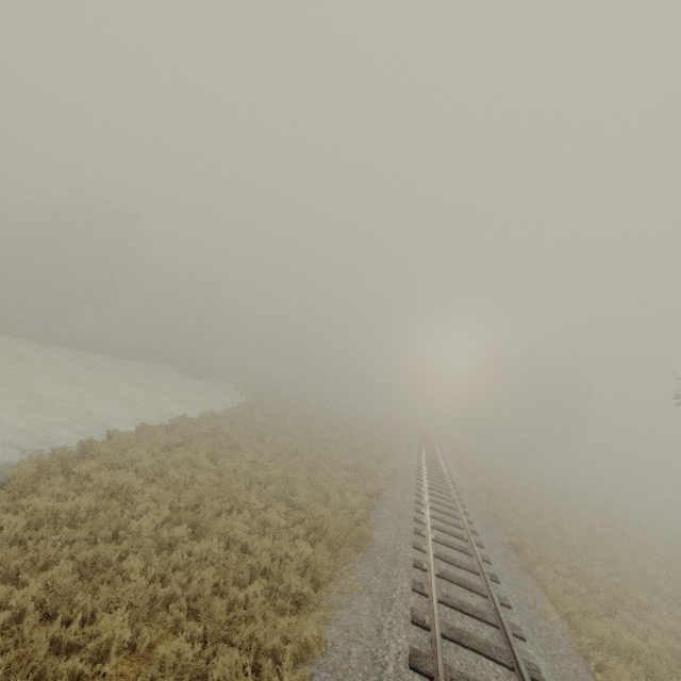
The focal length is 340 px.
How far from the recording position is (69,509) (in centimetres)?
749

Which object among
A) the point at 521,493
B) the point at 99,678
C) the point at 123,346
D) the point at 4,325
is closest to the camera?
the point at 99,678

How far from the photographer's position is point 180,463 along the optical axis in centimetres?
1217

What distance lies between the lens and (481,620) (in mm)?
7602

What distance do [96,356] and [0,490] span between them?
31197mm

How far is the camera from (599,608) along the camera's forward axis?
10992 millimetres

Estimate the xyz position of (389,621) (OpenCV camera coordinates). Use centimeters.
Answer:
(98, 559, 676)

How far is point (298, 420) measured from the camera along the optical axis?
30.2 meters

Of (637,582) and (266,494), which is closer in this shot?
(266,494)

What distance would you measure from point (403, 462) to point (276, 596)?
18.6m

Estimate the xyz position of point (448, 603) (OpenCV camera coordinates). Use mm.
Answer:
(2476, 6036, 7805)

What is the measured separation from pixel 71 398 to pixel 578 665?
2332 centimetres

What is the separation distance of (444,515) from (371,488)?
3449 millimetres

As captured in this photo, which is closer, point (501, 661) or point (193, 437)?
point (501, 661)

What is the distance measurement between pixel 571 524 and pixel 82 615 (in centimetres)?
2573

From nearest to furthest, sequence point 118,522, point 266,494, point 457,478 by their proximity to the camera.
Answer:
1. point 118,522
2. point 266,494
3. point 457,478

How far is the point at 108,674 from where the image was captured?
14.0ft

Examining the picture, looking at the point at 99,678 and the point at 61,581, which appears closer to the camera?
the point at 99,678

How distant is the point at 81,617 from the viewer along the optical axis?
5340 mm
